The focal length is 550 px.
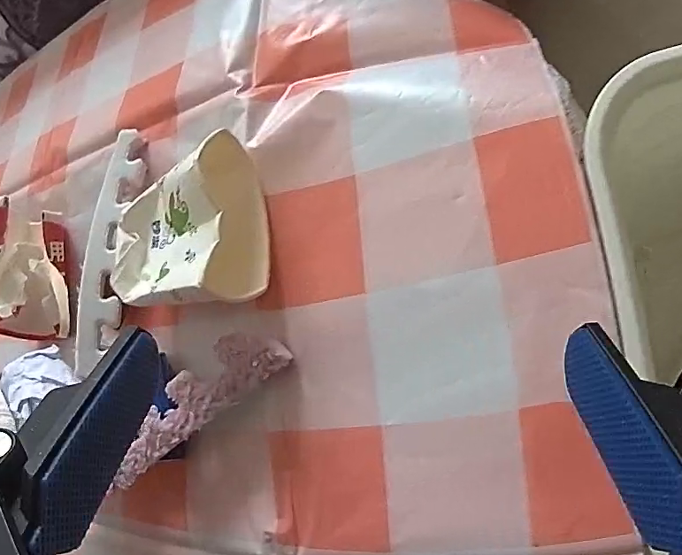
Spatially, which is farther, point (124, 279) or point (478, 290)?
point (124, 279)

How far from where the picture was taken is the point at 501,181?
0.21 meters

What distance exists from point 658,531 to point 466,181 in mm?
171

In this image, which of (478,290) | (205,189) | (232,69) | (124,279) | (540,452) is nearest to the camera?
(540,452)

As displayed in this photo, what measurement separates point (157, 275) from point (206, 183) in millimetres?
53

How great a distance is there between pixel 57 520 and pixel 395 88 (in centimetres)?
23.0

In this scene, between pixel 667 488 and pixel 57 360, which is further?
pixel 57 360

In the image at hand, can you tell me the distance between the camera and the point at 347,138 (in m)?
0.25

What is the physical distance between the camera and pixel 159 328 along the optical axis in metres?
0.29

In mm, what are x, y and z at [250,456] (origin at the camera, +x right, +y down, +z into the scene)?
(-43, 86, 247)

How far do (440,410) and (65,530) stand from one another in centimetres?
15.8

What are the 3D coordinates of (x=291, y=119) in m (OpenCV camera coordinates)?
(-0.025, -0.079, 0.267)

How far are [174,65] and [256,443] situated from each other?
0.24 metres

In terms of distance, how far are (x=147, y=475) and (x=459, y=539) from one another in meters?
0.17

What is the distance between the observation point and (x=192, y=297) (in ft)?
0.77

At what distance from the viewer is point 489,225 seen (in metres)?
0.21

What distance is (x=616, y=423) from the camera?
0.09 meters

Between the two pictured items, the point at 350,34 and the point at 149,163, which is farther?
the point at 149,163

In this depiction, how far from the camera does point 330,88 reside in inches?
10.45

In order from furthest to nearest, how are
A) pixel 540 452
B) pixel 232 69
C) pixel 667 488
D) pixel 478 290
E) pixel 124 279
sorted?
pixel 232 69
pixel 124 279
pixel 478 290
pixel 540 452
pixel 667 488

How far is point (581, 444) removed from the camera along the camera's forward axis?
179mm

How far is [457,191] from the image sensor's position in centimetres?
22.1

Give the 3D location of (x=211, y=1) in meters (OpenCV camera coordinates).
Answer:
(-0.090, -0.183, 0.328)
